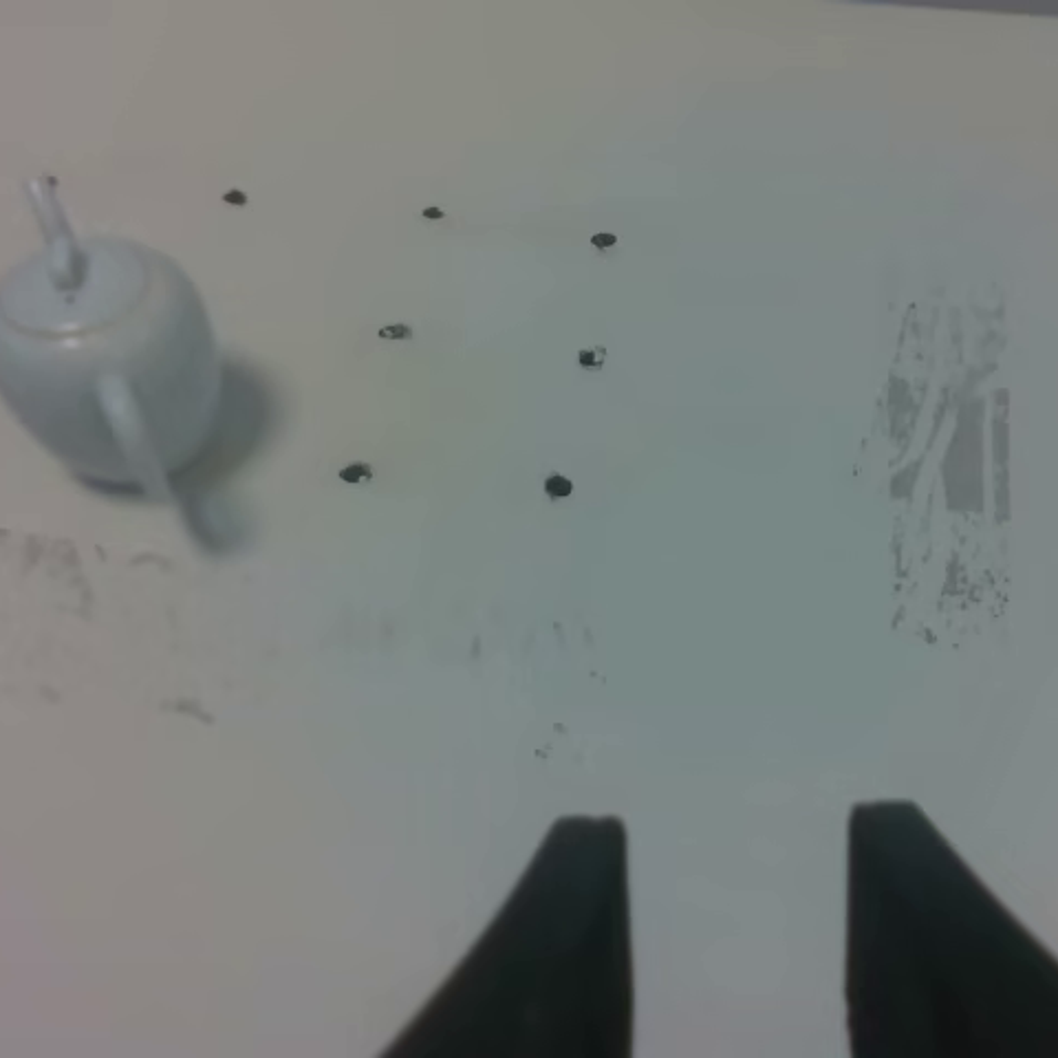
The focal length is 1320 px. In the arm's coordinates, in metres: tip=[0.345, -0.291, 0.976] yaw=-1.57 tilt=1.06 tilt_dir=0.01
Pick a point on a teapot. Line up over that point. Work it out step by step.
Teapot: pixel (93, 355)
Where the gripper would land: below the picture
Offset right in the picture ≈ -0.187 m
Offset up in the picture ≈ 0.251 m
Picture right, in the arm's axes = (cos(yaw), sin(yaw)) = (cos(-1.57), sin(-1.57)) = (0.001, -1.000)
Picture up, in the arm's axes = (-sin(yaw), cos(yaw)) = (1.000, 0.001)
Move = offset right × picture right + offset up × picture up = -0.187 × (0.001, -1.000) + 0.251 × (1.000, 0.001) = (0.251, 0.187) m
Target = tip + move = (0.345, -0.291) + (0.251, 0.187) = (0.596, -0.104) m
Distance to move = √(0.251² + 0.187²) = 0.313 m
Lined up before moving (within 0.02 m)? 0.313 ≥ 0.02, so no
